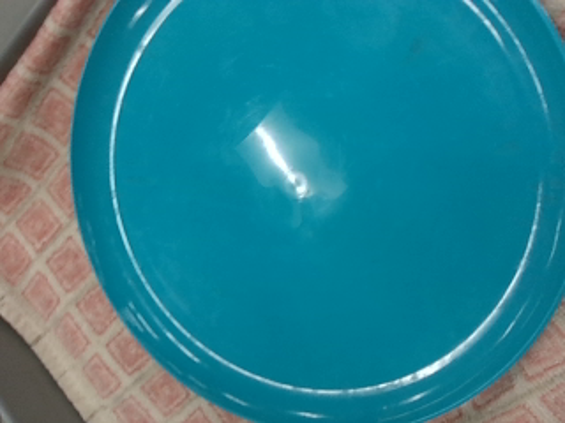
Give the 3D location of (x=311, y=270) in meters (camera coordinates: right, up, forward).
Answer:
(0.007, -0.021, 0.188)

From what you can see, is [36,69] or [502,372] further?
[36,69]

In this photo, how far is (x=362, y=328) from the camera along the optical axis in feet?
0.605

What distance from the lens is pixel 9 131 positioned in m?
0.216

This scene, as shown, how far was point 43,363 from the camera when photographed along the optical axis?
242 mm

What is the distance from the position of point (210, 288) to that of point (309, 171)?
0.060m

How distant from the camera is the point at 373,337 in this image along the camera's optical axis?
18.3cm

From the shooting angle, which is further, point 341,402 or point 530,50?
point 341,402

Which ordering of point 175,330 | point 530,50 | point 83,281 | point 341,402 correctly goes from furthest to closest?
point 83,281, point 175,330, point 341,402, point 530,50

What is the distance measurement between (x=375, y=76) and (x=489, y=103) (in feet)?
0.116

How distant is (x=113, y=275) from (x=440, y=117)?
0.445 feet

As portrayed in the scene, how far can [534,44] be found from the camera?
151 millimetres

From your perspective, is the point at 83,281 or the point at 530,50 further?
the point at 83,281

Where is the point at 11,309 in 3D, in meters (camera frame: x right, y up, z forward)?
(-0.124, -0.044, 0.241)

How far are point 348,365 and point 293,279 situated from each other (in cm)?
3.5

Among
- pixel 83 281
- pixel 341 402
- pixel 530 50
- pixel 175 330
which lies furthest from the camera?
pixel 83 281

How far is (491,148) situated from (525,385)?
7.4cm

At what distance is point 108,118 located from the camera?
0.204 meters

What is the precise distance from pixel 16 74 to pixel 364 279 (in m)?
0.149

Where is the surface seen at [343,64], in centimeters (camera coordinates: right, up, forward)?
(1.7, 4.7, 17.3)

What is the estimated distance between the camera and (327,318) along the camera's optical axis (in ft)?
0.619

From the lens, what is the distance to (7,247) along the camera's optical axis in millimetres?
240

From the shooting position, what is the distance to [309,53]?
0.176 meters
